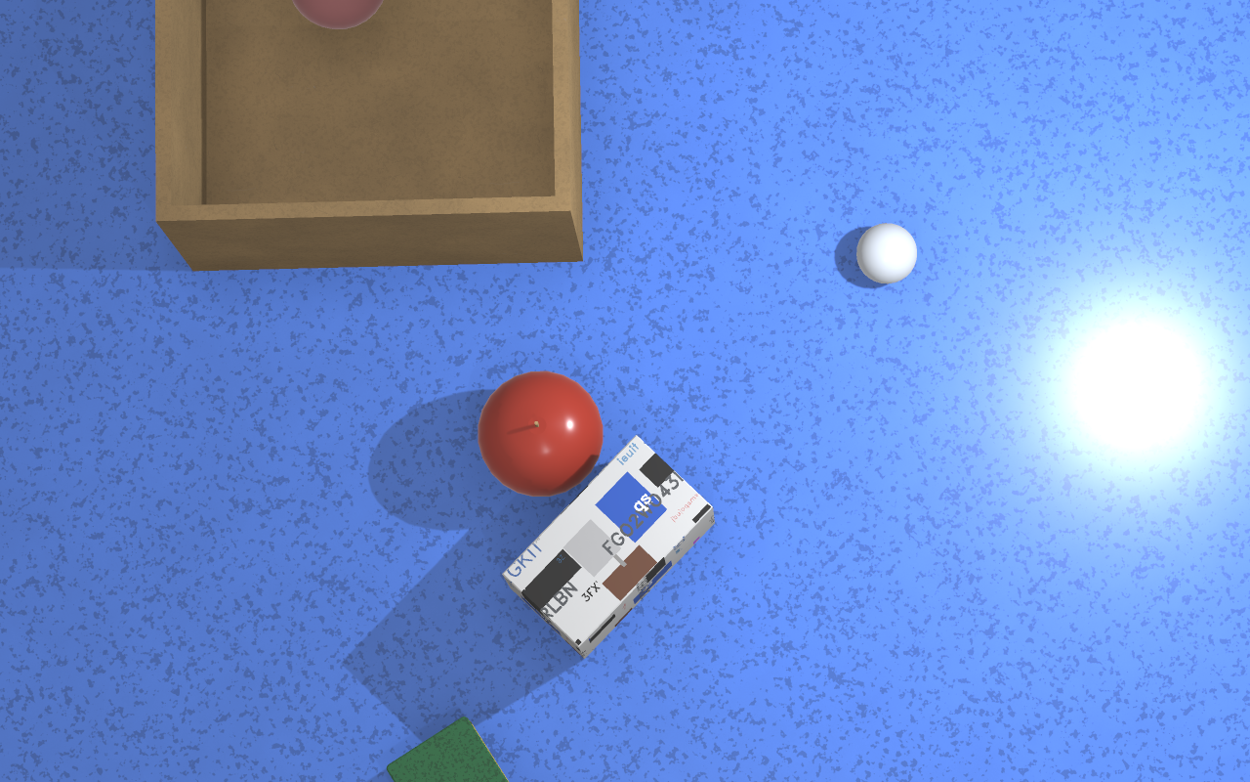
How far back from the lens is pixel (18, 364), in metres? 2.79
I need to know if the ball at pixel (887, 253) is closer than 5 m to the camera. Yes.
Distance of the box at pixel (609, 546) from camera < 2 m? No.
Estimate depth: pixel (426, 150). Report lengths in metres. 2.80
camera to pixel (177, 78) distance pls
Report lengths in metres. 2.67
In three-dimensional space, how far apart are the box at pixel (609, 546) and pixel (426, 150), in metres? 0.31
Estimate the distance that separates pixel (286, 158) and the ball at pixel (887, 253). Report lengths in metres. 0.41
